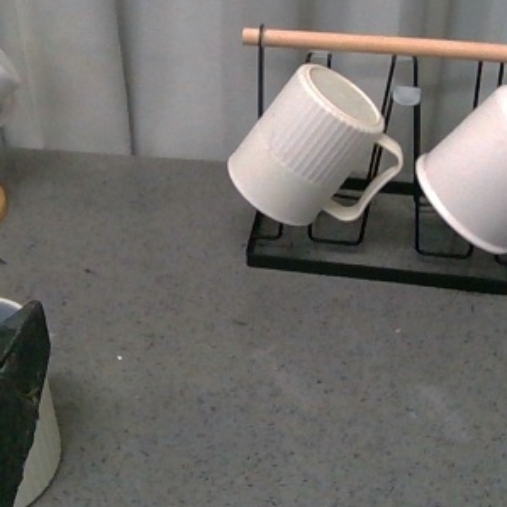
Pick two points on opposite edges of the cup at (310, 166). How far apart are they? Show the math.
True size ~ 11.4 cm
Opposite edges: (271, 216), (366, 97)
Apparent size = sqrt((366 - 271)**2 + (216 - 97)**2) = 152 px
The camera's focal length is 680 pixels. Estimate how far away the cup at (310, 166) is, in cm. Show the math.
Depth = focal length * true size / apparent size = 680 * 11.4 / 152 = 51.0 cm
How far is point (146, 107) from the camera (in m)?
0.689
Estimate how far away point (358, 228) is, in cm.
59.1
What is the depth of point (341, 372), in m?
0.456
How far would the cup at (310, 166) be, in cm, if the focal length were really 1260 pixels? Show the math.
Depth = focal length * true size / apparent size = 1260 * 11.4 / 152 = 94.5 cm
